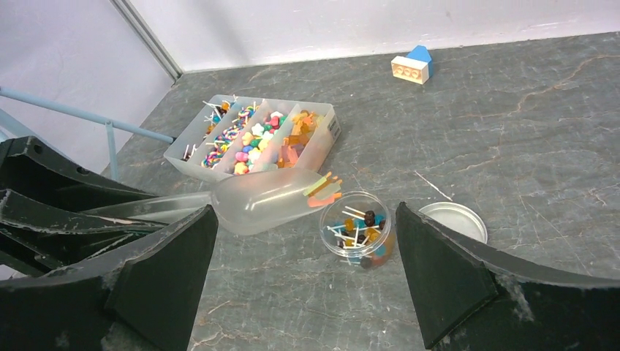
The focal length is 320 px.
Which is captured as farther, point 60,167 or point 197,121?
point 197,121

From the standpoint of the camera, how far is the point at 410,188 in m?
0.428

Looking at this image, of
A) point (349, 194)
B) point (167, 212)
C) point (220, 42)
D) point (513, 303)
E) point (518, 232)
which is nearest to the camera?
point (513, 303)

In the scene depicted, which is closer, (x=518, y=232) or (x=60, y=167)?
(x=60, y=167)

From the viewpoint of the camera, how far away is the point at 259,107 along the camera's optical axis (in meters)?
0.592

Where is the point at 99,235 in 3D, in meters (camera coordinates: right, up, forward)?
(-0.163, -0.045, 0.244)

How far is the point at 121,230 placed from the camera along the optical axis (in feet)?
0.803

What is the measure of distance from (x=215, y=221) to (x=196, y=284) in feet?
0.104

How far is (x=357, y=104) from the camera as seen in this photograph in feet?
1.869

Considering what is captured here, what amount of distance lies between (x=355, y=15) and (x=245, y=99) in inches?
10.88

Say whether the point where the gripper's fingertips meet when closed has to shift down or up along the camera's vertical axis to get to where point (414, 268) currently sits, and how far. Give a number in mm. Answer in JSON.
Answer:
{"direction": "down", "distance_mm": 19}

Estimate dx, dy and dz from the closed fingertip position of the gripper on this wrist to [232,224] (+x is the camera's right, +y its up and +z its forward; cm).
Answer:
(-6.6, -2.6, 13.3)

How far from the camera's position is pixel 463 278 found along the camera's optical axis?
84 mm

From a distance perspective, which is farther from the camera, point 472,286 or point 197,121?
point 197,121

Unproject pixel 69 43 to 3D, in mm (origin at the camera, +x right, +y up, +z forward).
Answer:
(-552, 308, 723)

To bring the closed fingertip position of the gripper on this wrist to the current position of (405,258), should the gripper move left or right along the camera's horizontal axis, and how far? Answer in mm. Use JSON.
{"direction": "right", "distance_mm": 43}

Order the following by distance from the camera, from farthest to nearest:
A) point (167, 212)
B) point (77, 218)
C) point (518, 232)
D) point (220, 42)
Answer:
1. point (220, 42)
2. point (518, 232)
3. point (167, 212)
4. point (77, 218)

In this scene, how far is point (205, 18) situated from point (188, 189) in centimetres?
45.0

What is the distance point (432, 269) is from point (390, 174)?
36.0 centimetres

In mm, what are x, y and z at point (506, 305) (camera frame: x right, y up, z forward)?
(42, -27, 66)

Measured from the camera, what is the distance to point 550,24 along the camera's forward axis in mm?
515

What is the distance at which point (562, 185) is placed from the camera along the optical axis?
362mm

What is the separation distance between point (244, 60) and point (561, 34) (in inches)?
26.15

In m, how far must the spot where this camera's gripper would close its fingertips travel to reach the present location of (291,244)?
0.301

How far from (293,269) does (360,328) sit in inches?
4.46

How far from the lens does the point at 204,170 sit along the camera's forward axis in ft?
1.720

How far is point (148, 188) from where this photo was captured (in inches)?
24.92
